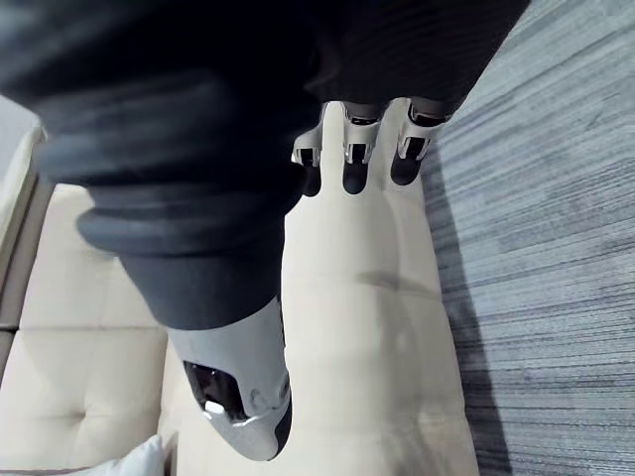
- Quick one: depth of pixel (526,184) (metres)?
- 0.617 m.
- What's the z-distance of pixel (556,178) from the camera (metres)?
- 0.582 m.
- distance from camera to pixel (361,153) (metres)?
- 0.175 m.
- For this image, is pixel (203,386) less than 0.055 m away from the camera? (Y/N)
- N.
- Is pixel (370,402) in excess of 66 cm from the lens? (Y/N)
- N.
